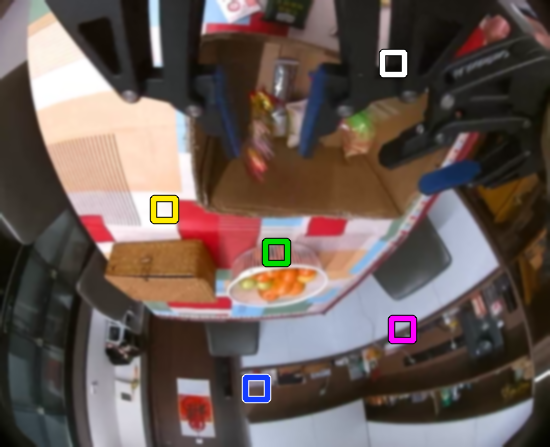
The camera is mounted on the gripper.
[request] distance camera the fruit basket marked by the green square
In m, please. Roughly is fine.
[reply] ~0.48 m
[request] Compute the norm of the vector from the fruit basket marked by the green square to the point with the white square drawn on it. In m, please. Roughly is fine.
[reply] ~0.44 m
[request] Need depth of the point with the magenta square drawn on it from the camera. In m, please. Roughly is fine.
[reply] ~1.07 m
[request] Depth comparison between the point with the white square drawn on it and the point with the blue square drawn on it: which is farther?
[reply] the point with the blue square drawn on it
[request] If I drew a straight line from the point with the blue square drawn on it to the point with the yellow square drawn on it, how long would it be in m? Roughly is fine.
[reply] ~1.96 m
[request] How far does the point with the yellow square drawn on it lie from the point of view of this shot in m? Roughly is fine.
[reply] ~0.38 m
